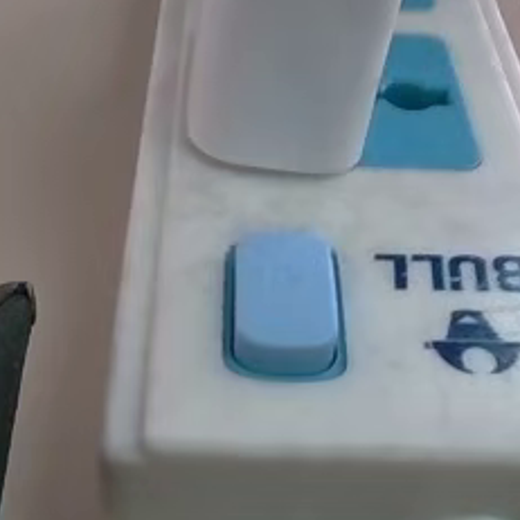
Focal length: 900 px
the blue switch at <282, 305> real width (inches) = 0.5
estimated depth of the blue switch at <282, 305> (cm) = 9.6
